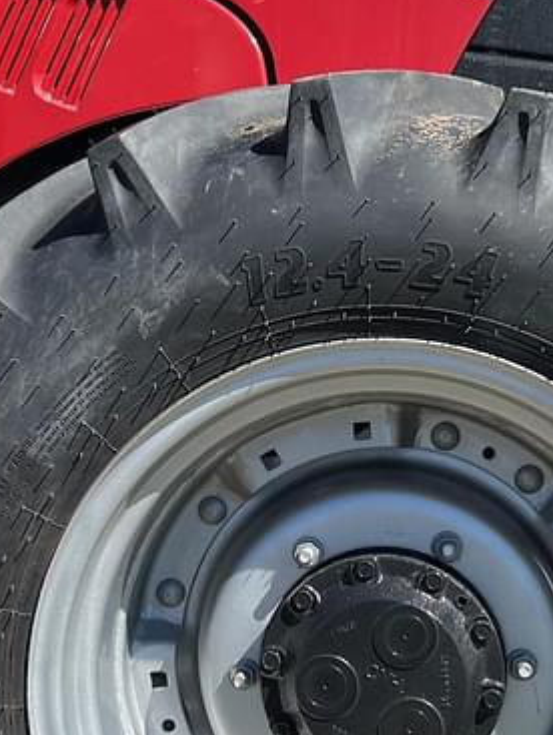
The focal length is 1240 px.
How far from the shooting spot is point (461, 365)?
1.67m

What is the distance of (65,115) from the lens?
2.15 m

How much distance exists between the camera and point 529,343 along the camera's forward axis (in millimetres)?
1622

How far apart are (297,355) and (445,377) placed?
0.67ft

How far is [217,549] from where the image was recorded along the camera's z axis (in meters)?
1.87

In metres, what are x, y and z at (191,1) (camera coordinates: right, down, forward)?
(-0.13, -0.59, 2.11)

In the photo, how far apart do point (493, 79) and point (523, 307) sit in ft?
2.04

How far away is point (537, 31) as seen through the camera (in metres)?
2.09

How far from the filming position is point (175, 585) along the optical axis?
73.9 inches

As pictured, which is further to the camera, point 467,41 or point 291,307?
point 467,41

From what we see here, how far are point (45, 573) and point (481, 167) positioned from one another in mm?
790

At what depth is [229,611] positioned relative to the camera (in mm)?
1855

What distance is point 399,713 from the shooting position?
1716 millimetres

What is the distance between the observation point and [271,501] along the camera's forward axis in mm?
1877

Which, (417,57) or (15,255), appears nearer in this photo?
(15,255)

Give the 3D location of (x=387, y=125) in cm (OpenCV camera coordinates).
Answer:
(15, -32, 170)

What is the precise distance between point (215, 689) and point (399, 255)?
709mm

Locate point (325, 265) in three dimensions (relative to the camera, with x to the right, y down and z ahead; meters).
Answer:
(0.07, -0.13, 1.64)

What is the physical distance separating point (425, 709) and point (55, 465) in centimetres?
61

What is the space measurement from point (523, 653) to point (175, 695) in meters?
0.53
